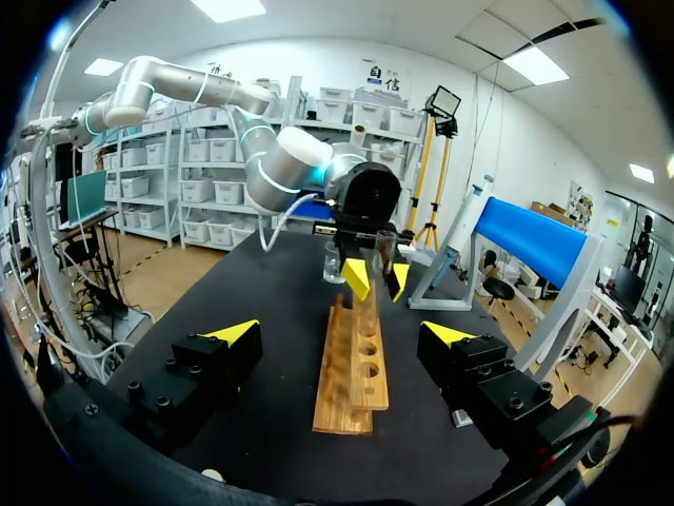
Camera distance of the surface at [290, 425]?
7.5 in.
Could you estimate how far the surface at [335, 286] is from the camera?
20.0 in.
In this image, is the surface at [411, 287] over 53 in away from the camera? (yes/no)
No.
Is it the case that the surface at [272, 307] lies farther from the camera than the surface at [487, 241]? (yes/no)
No.
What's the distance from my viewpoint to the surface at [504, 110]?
75.1 in.
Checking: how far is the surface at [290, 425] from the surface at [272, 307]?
9.5 in.
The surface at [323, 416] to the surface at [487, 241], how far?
114.3 in.
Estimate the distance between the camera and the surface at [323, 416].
7.8 in.
